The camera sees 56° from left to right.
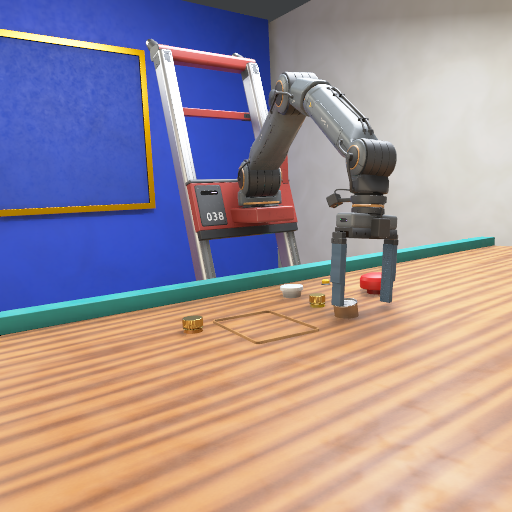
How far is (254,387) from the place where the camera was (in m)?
0.60

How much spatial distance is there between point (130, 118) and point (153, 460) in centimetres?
352.4

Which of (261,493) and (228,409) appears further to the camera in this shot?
(228,409)

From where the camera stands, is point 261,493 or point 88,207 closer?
point 261,493

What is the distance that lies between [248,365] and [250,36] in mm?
4145

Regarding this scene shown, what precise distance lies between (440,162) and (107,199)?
7.795 feet

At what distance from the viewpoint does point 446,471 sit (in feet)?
1.31

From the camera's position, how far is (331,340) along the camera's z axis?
776 mm

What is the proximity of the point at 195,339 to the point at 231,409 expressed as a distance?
0.956 feet

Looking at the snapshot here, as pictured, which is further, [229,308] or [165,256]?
[165,256]

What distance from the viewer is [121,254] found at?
12.114ft

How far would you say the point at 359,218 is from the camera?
2.926 feet

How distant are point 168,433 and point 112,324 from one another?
500 millimetres

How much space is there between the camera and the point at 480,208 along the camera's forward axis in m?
2.98

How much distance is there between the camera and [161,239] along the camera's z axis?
388.0cm

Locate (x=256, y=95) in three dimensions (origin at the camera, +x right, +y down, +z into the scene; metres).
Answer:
(0.002, -0.633, 1.881)

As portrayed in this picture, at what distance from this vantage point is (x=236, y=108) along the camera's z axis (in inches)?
165.87

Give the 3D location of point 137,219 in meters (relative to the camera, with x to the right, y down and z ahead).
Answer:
(-0.931, -0.287, 3.749)

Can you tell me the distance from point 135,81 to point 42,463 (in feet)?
11.82

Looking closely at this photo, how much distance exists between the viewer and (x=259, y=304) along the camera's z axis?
3.494 feet

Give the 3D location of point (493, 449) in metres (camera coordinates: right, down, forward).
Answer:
(0.214, 0.175, 0.431)

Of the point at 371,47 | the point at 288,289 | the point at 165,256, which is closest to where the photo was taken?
the point at 288,289

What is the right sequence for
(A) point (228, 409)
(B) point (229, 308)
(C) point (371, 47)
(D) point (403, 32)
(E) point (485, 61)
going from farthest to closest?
(C) point (371, 47), (D) point (403, 32), (E) point (485, 61), (B) point (229, 308), (A) point (228, 409)
